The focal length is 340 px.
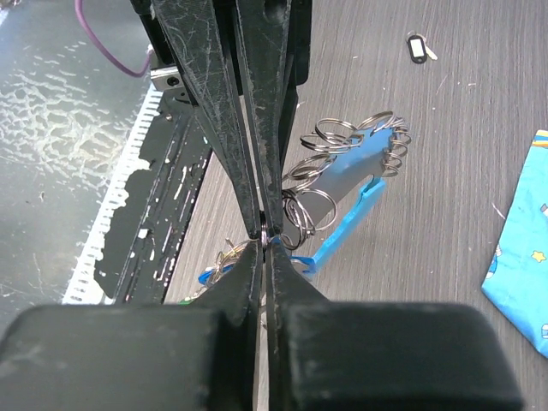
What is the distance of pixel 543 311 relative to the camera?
0.343 metres

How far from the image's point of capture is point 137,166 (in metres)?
0.476

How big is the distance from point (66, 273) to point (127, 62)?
1.129 ft

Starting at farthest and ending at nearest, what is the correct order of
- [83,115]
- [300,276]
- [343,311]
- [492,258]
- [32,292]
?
[83,115] > [32,292] > [492,258] > [300,276] > [343,311]

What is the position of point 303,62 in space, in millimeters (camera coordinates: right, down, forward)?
(16, -70, 160)

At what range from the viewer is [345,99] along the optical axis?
0.478 meters

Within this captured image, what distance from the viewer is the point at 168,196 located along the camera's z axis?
45.7 cm

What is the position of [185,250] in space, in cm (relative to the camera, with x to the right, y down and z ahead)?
(-10.8, 5.3, 43.1)

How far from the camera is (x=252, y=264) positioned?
0.114m

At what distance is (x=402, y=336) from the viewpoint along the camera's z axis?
32 millimetres

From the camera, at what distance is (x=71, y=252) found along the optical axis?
44.5 cm

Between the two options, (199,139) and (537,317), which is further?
(199,139)

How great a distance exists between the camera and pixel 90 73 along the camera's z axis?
54.4cm

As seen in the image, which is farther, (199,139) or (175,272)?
(199,139)

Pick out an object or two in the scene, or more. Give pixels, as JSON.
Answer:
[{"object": "rings", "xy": [347, 141]}]

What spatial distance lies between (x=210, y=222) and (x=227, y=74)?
13.31 inches

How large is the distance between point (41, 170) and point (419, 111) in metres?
0.548

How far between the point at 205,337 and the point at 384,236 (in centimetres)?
39.6
